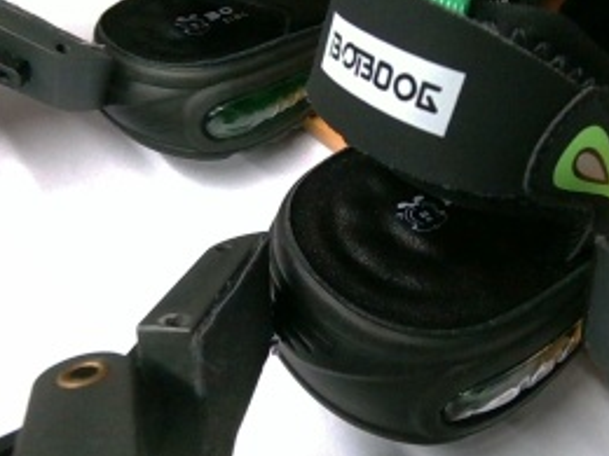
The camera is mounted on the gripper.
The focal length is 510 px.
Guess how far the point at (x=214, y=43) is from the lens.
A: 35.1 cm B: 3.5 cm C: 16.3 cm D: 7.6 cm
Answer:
C
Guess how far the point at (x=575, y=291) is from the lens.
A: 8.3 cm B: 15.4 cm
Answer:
A
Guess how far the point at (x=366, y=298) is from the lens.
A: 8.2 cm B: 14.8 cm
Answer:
A
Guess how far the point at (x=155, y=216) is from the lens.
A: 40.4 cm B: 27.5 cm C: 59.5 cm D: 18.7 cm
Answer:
D
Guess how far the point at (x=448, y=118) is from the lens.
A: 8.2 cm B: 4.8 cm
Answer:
A
